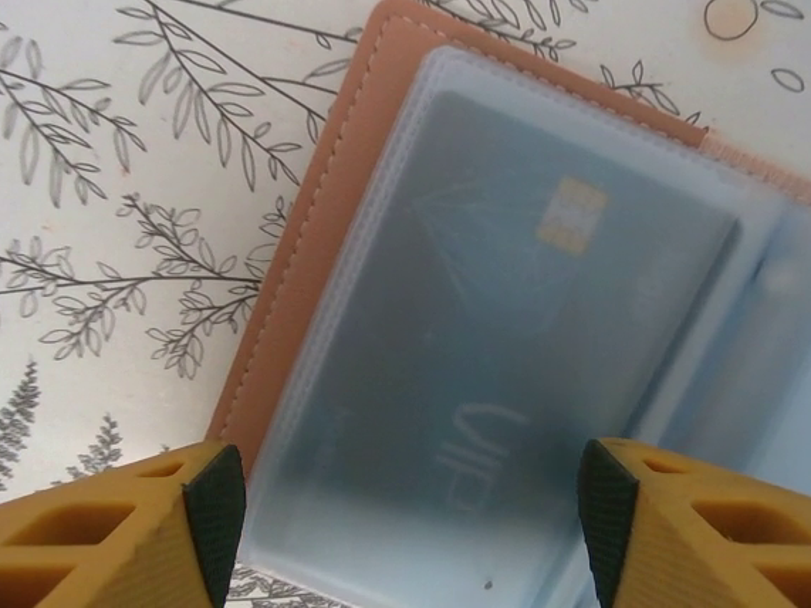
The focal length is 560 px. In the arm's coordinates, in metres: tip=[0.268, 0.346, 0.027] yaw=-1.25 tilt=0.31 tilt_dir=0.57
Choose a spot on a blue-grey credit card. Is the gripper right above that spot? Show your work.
Blue-grey credit card: at (521, 338)
Where the gripper would land: (414, 457)
Error right in the image ≈ 0.018 m
Error up in the image ≈ 0.022 m
Image right, in the arm's axes = (cos(yaw), sin(yaw)) = (cos(-1.25), sin(-1.25)) = (0.315, -0.949)
Image up, in the arm's axes = (-sin(yaw), cos(yaw)) = (0.949, 0.315)
Move = error right · image right + error up · image up = 0.018 · (0.315, -0.949) + 0.022 · (0.949, 0.315) = (0.027, -0.010) m
New position = tip + move = (0.268, 0.346) + (0.027, -0.010) = (0.295, 0.336) m
Distance to move = √(0.027² + (-0.010)²) = 0.029 m
Lined up (within 0.02 m)? 0.029 ≥ 0.02, so no
